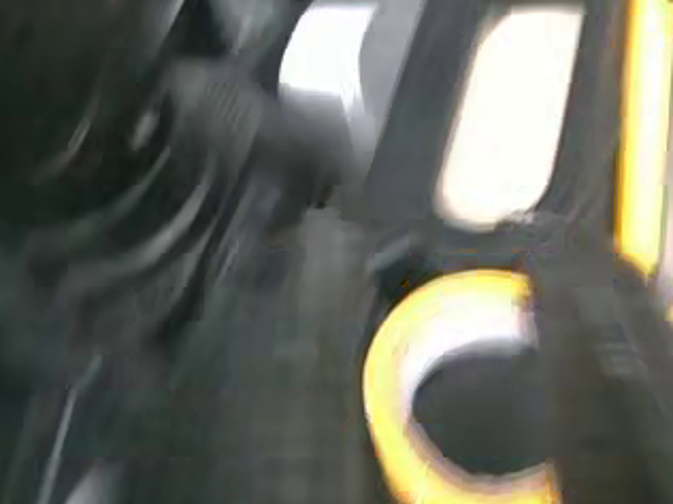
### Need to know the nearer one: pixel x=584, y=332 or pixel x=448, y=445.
pixel x=584, y=332

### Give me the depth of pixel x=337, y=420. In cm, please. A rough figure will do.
7

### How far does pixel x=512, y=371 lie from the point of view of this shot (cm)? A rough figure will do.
17

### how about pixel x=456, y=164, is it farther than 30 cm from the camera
Nope

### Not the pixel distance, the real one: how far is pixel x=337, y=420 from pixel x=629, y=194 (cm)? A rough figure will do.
13

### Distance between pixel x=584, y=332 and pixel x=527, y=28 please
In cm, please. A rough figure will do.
17

